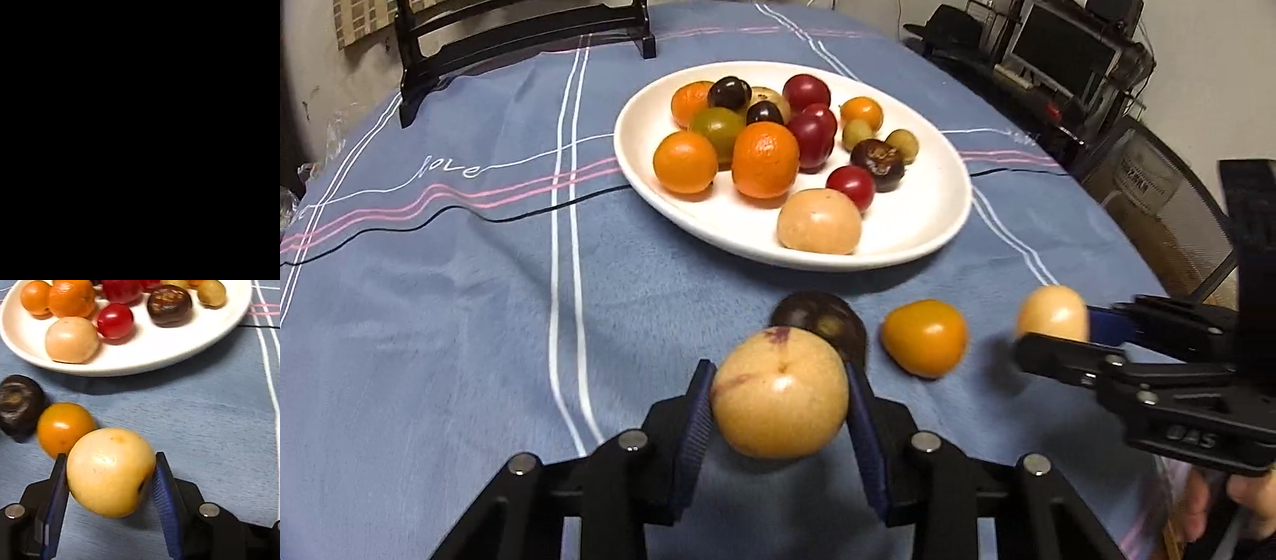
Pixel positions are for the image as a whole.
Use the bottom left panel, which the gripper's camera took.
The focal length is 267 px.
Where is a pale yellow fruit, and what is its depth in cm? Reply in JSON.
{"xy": [111, 472], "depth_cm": 9.8}
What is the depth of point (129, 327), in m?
0.214
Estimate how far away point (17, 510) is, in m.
0.074
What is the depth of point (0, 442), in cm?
19.1
